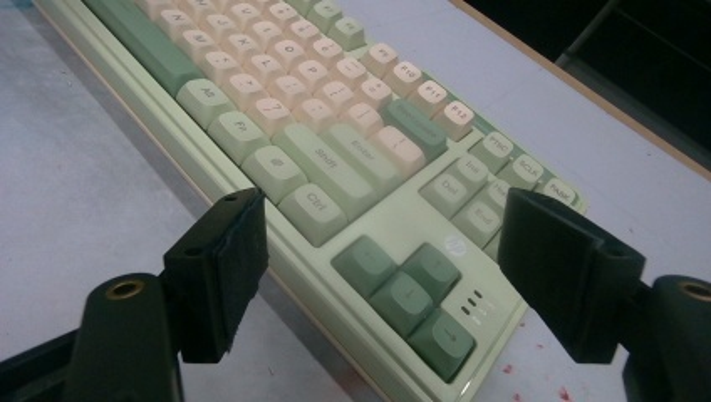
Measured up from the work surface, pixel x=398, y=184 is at 27 millimetres.
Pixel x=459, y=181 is 31 millimetres above the work surface.
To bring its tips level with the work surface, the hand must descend 53 millimetres.
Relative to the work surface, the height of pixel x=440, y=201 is 29 millimetres.
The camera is 137 millimetres above the work surface.
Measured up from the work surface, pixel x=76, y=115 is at 0 millimetres.
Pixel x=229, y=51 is 26 millimetres above the work surface.
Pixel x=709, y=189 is 0 millimetres above the work surface.
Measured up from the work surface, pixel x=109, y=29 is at 20 millimetres.
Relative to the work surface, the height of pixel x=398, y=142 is 32 millimetres.
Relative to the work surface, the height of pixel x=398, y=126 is 31 millimetres.
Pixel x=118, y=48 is 21 millimetres above the work surface.
